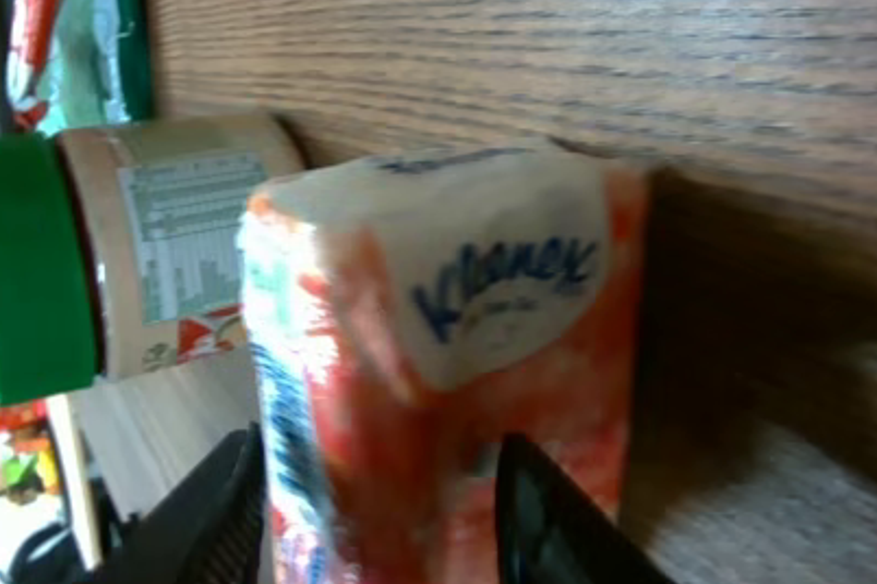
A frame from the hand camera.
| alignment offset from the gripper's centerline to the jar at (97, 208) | left 6.3 centimeters, then up 0.5 centimeters |
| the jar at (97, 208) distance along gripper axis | 7.1 centimeters |
